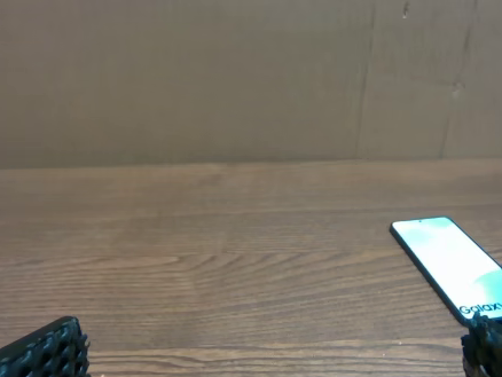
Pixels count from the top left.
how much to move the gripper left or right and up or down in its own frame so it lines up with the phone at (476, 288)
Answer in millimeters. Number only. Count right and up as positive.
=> [195, -144]
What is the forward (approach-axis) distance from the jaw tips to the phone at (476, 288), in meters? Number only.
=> 0.202
